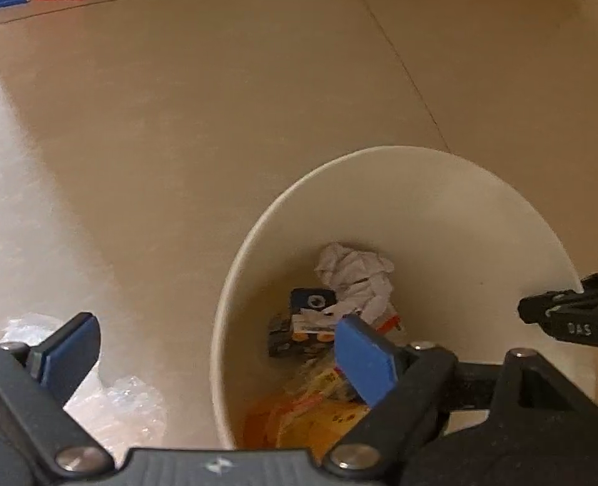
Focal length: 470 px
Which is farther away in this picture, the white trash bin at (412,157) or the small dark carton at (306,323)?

Between the small dark carton at (306,323) and the white trash bin at (412,157), the one that lies farther from the camera is the small dark carton.

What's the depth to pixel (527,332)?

The camera sees pixel (527,332) at a depth of 326 millimetres.

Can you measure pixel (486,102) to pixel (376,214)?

In the real scene, pixel (486,102) and pixel (376,214) are separated by 485 millimetres, point to point.

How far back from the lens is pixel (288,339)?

Pixel (288,339) appears at a camera distance of 416 millimetres.

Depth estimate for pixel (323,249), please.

The camera depth at pixel (323,249) is 359 millimetres.

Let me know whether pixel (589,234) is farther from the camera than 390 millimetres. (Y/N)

Y

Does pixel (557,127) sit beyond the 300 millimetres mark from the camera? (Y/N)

Y

